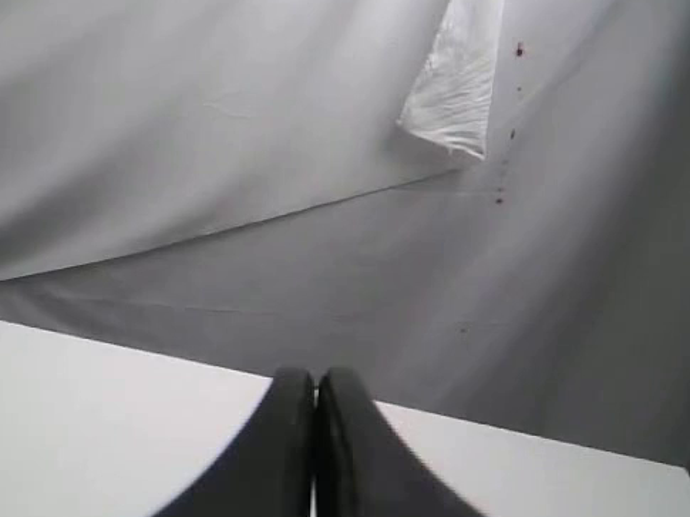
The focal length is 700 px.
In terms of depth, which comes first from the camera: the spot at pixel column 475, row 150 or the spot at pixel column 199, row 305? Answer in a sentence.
Comparing the spot at pixel column 475, row 150 and the spot at pixel column 199, row 305, the smaller distance from the camera belongs to the spot at pixel column 475, row 150.
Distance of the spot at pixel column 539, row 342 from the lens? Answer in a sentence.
The range from the camera to the spot at pixel column 539, row 342 is 131 centimetres.
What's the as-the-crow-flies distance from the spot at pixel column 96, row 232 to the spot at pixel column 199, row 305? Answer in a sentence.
The distance separating the spot at pixel column 96, row 232 and the spot at pixel column 199, row 305 is roughly 25 centimetres.
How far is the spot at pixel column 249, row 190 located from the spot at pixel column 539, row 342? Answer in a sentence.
The vector from the spot at pixel column 249, row 190 to the spot at pixel column 539, row 342 has a length of 60 centimetres.
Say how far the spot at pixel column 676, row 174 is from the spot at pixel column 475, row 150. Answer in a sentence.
Measured in 3D, the distance from the spot at pixel column 676, row 174 to the spot at pixel column 475, row 150 is 34 centimetres.
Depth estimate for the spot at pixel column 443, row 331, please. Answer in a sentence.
The spot at pixel column 443, row 331 sits 133 centimetres from the camera.
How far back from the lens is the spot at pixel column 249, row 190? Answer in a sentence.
The distance between the lens and the spot at pixel column 249, row 190 is 130 centimetres.
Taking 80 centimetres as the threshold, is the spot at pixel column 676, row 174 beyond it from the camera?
yep
